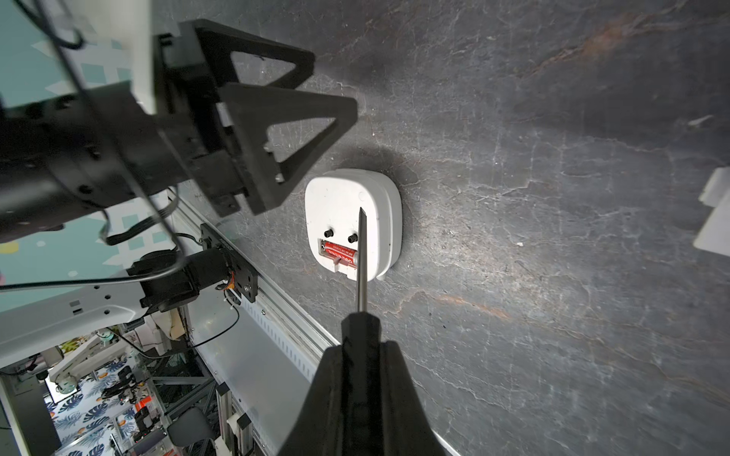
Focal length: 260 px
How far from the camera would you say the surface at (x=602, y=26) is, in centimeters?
Approximately 12.9 centimeters.
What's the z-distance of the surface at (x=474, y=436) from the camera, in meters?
About 0.242 meters.
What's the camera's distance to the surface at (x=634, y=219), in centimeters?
The camera is 13.9 centimeters from the surface at (x=634, y=219).
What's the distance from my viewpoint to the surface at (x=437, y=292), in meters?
It's 0.228 meters away.
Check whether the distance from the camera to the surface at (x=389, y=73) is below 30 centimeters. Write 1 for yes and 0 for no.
1
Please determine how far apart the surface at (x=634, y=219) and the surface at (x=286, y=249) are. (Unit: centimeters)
I get 34.4 centimeters.
